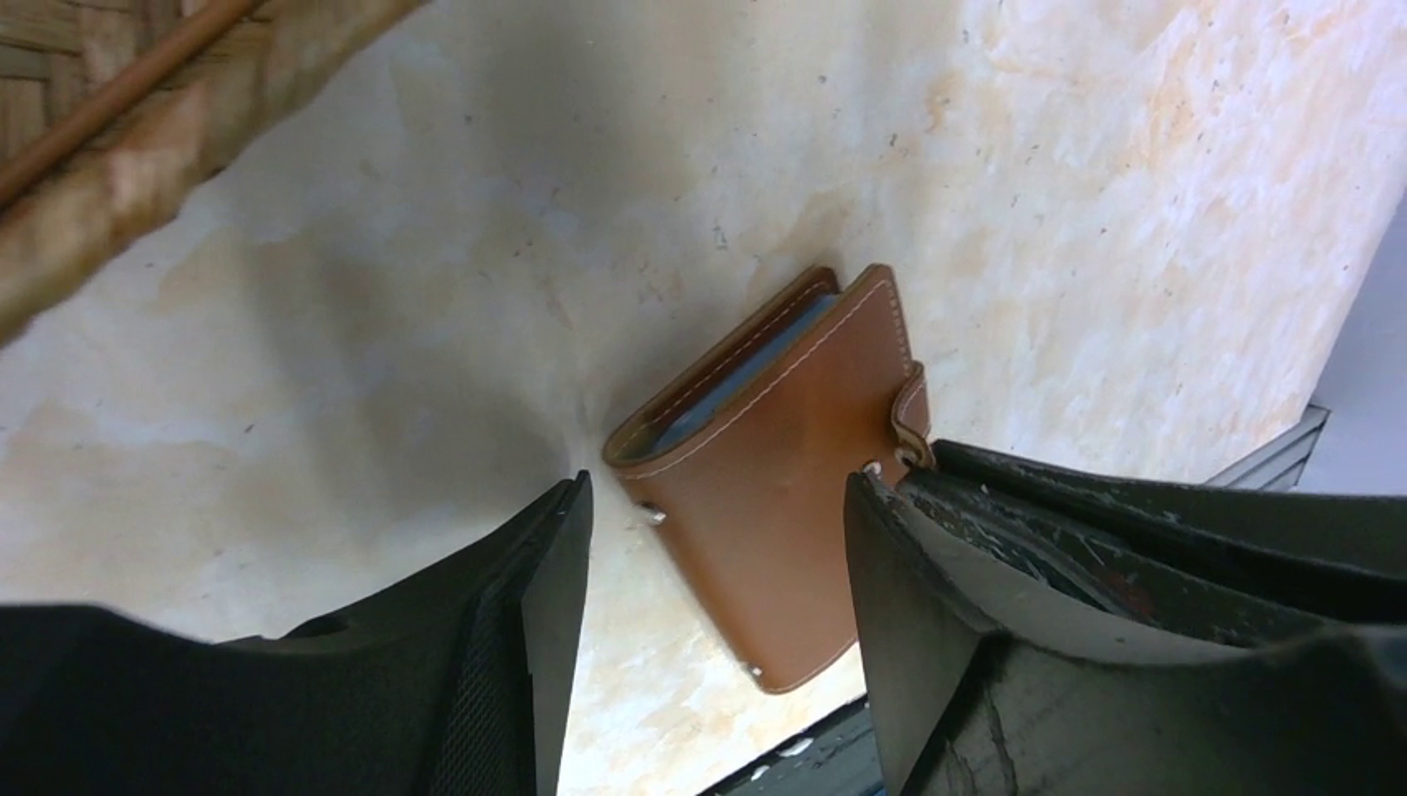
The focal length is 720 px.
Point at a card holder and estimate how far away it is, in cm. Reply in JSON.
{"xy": [793, 410], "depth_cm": 16.1}
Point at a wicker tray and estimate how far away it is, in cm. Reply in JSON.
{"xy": [115, 189], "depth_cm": 8.8}
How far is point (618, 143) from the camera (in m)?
0.129
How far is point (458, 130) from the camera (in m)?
0.112
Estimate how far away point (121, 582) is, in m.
0.107
